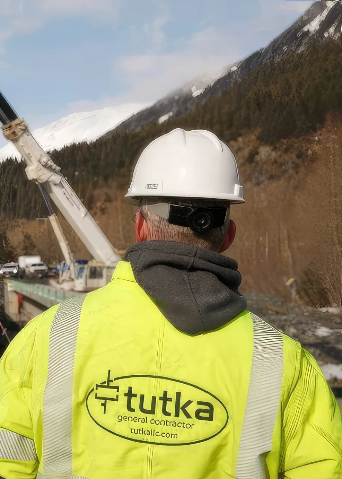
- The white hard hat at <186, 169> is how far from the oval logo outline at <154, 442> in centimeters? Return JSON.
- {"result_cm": 58}
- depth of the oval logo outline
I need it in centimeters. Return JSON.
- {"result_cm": 113}
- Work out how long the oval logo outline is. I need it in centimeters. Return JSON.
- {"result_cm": 27}
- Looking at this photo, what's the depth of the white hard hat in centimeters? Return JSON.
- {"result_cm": 135}
